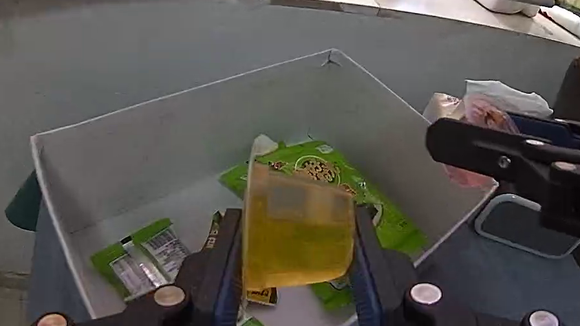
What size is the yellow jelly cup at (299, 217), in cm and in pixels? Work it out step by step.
Real size ≈ 3.2 cm
Edge pixels: (299, 175), (299, 286)
Size in pixels = 286 - 175 = 111 px
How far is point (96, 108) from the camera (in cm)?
47.0
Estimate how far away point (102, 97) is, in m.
0.463
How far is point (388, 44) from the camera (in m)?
0.520
